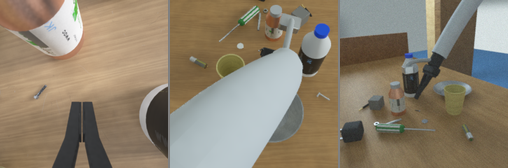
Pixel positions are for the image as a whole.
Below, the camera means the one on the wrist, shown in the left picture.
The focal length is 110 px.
Say which is more distant from the camera: point 75,37 or the bolt at 40,92.
A. the bolt at 40,92
B. point 75,37
Answer: A. the bolt at 40,92
Nearer to camera: point 53,68, or point 54,7?
A. point 53,68
B. point 54,7
Answer: B. point 54,7
Where along the depth axis is point 0,135, counting from the camera?
A. 127 mm
B. 230 mm
C. 417 mm
Answer: A. 127 mm
What is the depth value of point 164,39?
A. 46 mm
B. 70 mm
C. 30 mm
D. 108 mm
Answer: D. 108 mm
camera to point 163,6 distance pls
A. 109 mm
B. 221 mm
Answer: A. 109 mm
depth of point 139,69
A. 53 mm
B. 110 mm
Answer: B. 110 mm
Say how far point 54,7 is from the bolt at 40,92.
A. 87 mm
B. 57 mm
Answer: A. 87 mm
How far does point 53,68 sit from point 0,135?
A. 21 mm
B. 100 mm
C. 216 mm
D. 46 mm
Answer: B. 100 mm
